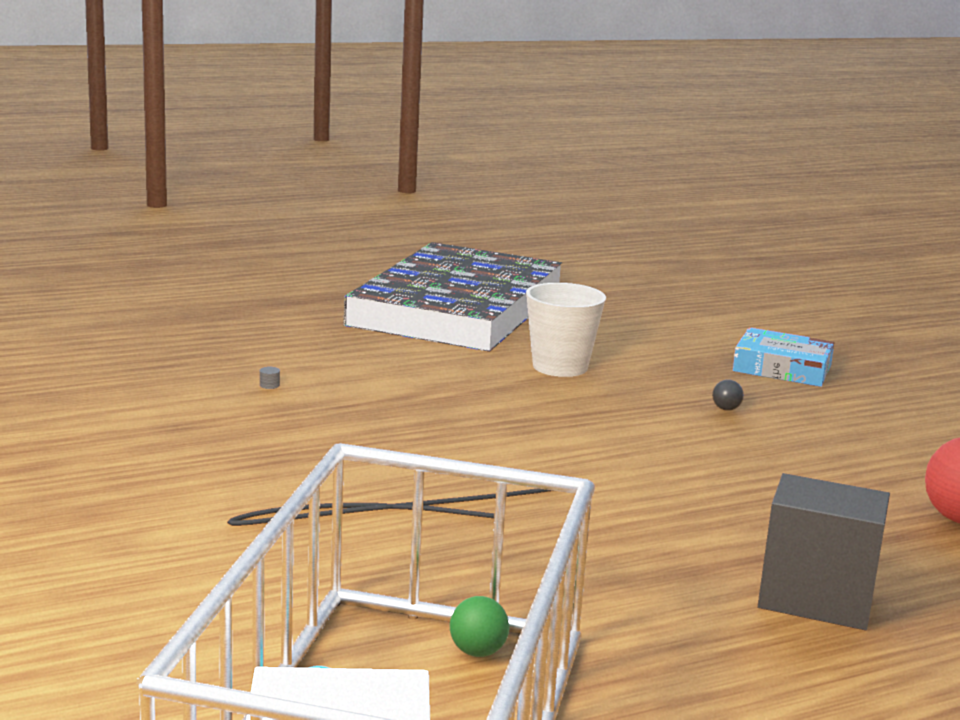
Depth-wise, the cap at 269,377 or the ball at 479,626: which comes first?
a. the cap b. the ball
b
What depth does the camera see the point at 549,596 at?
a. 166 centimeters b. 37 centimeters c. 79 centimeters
c
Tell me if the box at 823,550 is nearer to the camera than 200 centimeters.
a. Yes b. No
a
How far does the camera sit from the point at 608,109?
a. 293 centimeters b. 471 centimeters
a
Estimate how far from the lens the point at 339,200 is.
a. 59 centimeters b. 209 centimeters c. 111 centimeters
b
